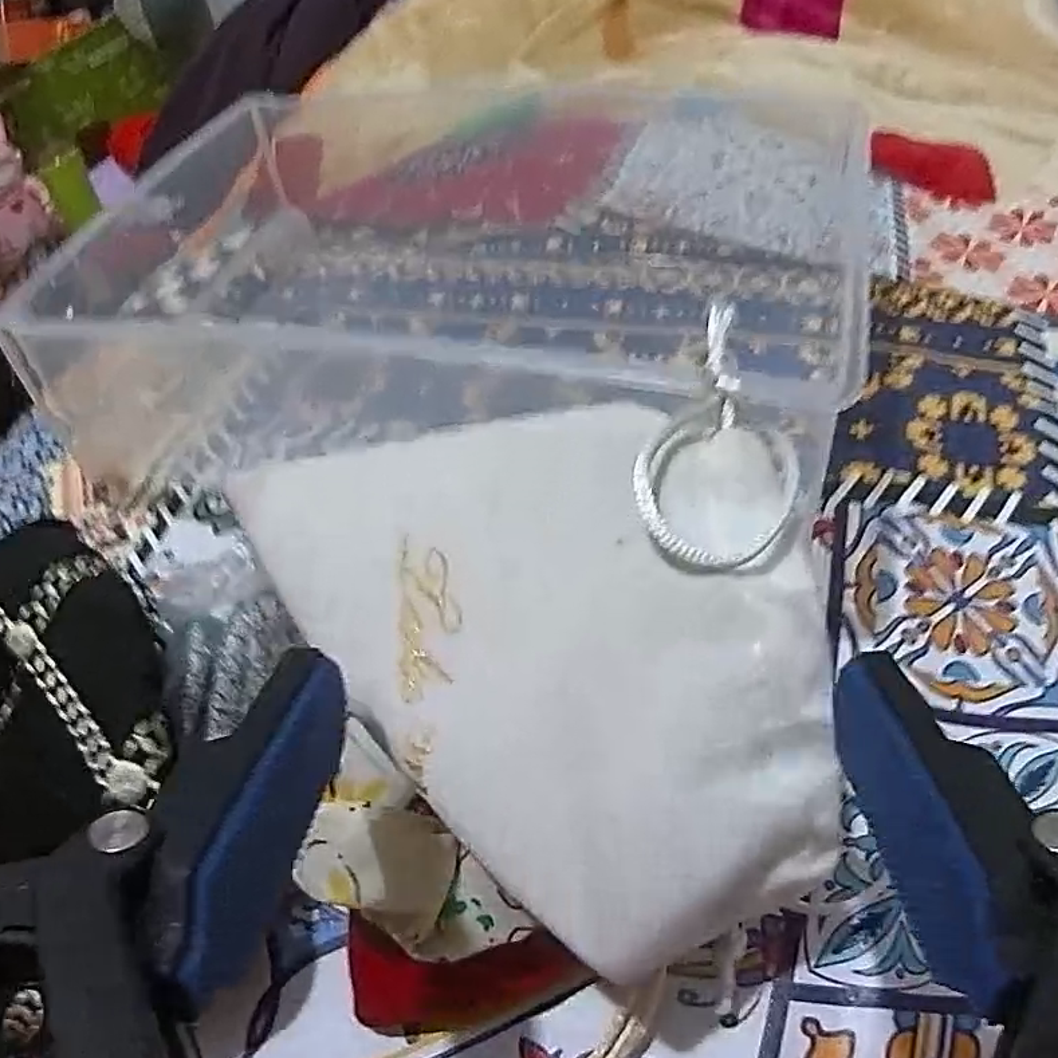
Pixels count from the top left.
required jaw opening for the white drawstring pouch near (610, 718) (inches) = 3.0
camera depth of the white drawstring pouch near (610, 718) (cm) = 12.2
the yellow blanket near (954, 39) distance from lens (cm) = 58.3
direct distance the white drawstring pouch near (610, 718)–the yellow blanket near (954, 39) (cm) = 67.9
